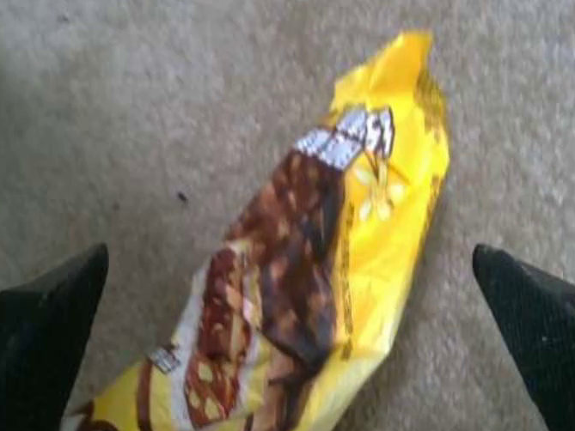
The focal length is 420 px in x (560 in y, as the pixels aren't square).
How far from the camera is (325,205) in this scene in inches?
5.57

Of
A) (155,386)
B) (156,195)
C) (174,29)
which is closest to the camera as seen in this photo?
(155,386)

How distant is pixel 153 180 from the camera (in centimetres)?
19.4

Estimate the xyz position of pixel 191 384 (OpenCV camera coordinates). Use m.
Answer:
(-0.025, 0.033, 0.105)

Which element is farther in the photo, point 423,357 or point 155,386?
point 423,357

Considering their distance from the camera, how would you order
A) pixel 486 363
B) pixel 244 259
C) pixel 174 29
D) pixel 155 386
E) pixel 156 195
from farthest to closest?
1. pixel 174 29
2. pixel 156 195
3. pixel 486 363
4. pixel 244 259
5. pixel 155 386

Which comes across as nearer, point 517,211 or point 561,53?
point 517,211

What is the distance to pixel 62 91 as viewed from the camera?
217mm

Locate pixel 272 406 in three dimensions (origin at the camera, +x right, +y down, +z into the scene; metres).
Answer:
(-0.004, 0.038, 0.109)

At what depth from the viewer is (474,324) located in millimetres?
163

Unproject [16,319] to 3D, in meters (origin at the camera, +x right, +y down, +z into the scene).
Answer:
(-0.054, 0.016, 0.078)

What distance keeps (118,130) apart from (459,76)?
0.167 meters

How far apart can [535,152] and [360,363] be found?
123 mm

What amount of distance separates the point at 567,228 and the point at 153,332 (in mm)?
171

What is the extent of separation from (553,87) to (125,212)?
201mm

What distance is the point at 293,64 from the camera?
0.216 metres

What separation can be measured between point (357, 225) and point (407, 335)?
0.155ft

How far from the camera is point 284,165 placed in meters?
0.156

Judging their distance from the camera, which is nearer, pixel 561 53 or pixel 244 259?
pixel 244 259

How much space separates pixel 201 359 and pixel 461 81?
161mm

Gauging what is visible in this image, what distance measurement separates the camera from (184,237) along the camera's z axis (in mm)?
183

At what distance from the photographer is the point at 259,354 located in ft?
0.378

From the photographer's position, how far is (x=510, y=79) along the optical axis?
0.205 meters
